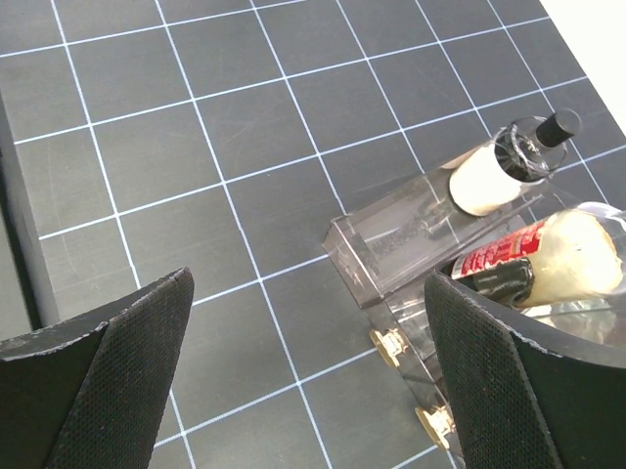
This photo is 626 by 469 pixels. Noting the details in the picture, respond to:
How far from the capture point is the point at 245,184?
40.4 cm

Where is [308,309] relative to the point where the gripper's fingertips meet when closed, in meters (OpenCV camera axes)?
(-0.003, 0.056, 0.229)

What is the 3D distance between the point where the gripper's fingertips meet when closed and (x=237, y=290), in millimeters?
238

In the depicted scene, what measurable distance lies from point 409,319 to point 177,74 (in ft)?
1.202

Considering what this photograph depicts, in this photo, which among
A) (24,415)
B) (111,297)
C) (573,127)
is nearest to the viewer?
(24,415)

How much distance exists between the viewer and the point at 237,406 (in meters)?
0.344

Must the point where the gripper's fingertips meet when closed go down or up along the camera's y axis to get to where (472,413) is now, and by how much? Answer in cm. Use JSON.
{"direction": "down", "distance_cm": 3.2}

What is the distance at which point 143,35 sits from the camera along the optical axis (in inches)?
17.05

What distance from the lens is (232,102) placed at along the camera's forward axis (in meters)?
0.427

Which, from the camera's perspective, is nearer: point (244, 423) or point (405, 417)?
point (244, 423)

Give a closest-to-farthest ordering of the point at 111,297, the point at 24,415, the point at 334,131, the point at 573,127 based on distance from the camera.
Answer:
the point at 24,415, the point at 573,127, the point at 111,297, the point at 334,131

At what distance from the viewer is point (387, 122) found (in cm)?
45.2

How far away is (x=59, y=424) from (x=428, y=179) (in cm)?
42.2

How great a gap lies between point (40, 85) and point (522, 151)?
48.1 centimetres

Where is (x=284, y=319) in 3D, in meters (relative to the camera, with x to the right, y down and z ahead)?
(-0.029, 0.083, 0.372)

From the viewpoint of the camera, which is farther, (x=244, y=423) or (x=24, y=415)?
(x=244, y=423)

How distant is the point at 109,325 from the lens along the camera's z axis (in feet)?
0.298

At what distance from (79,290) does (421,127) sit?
0.403 m

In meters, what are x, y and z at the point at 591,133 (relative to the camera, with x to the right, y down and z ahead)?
(0.364, -0.133, 0.498)

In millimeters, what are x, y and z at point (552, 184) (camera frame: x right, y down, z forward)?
(291, -61, 466)

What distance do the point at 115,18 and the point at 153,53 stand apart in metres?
0.062

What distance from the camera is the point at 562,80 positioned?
51.6cm

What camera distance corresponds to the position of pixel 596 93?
519 mm

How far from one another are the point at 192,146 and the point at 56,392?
36.5 centimetres

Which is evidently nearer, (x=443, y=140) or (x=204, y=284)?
(x=204, y=284)

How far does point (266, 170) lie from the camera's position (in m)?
0.412

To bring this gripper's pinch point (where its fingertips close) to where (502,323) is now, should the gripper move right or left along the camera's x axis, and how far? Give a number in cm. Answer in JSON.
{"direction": "right", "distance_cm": 4.8}
